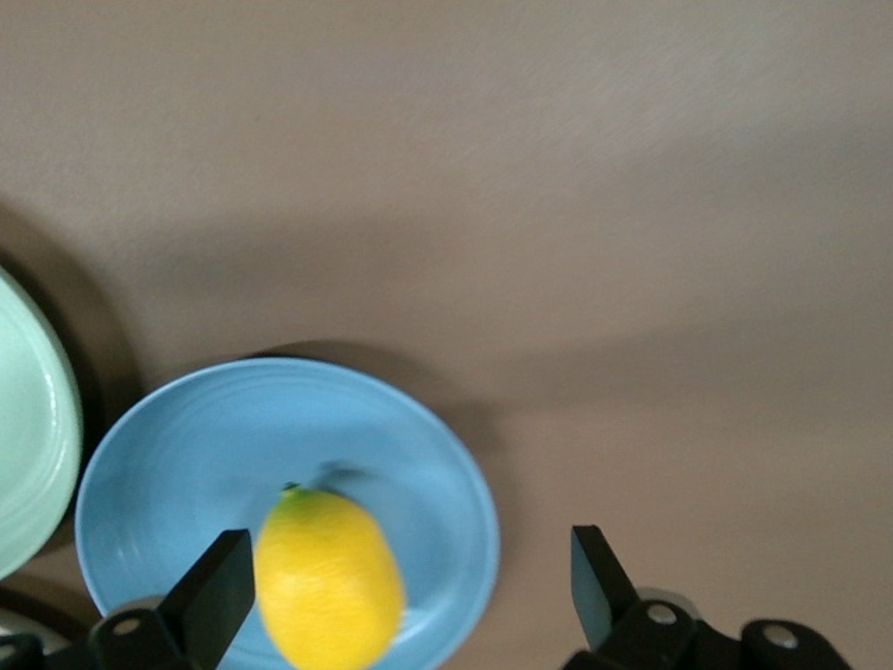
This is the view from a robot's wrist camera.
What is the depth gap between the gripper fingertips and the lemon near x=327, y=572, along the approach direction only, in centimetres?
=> ~5.9 cm
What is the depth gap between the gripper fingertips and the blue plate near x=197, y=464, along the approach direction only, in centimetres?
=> ~9.8 cm
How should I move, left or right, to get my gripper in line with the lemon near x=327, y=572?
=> left
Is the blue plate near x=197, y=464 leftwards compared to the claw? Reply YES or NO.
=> YES
